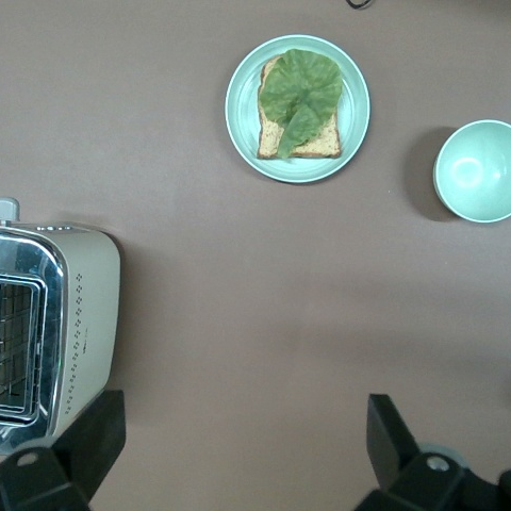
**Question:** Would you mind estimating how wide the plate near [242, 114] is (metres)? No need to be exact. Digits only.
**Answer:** 0.20

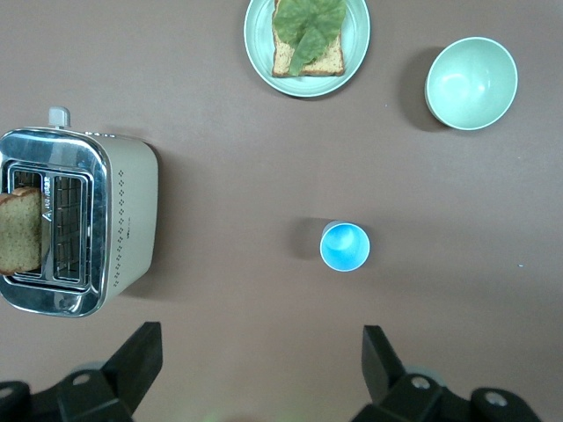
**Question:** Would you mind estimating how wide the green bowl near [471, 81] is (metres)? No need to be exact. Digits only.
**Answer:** 0.13

